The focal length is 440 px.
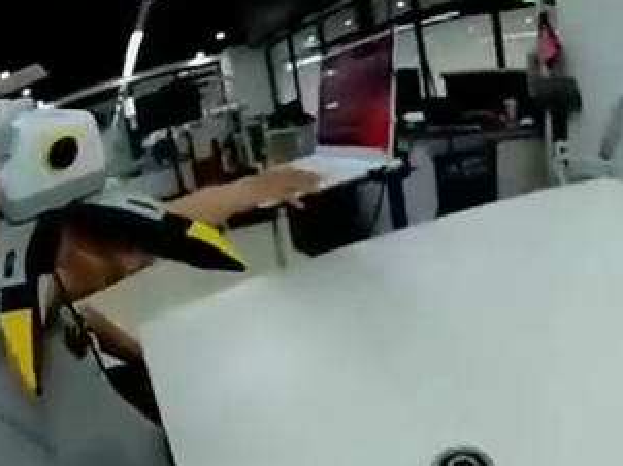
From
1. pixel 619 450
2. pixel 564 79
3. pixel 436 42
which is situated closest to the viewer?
pixel 619 450

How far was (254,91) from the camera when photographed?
5800 millimetres

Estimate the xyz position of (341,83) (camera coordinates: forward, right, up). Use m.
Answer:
(0.893, 0.056, 0.323)

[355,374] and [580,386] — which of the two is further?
[355,374]

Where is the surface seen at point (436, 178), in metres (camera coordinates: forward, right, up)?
(2.217, 0.640, 0.303)

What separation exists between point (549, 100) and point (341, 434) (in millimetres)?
2490

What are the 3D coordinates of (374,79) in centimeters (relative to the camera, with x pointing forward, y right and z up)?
(75.7, 10.6, 28.5)

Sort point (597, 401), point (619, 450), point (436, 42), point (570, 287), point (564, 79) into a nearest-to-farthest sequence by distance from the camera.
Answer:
point (619, 450) → point (597, 401) → point (570, 287) → point (564, 79) → point (436, 42)

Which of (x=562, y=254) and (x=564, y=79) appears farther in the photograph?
(x=564, y=79)

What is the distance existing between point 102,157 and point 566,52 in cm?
259.7

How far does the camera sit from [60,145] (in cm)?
24.8

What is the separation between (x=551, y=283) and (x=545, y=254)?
3.95 inches

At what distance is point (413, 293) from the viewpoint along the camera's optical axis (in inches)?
20.01

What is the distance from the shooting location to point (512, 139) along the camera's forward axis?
2265 mm

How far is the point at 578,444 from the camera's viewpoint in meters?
0.239

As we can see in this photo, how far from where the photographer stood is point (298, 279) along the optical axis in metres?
0.616

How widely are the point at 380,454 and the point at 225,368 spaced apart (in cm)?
20.3

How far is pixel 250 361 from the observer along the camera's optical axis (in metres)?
0.429

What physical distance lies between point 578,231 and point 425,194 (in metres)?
1.611

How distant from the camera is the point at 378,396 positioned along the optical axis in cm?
33.8

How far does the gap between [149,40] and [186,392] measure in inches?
217.31

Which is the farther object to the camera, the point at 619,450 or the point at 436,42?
the point at 436,42

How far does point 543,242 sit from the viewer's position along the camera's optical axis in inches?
23.87
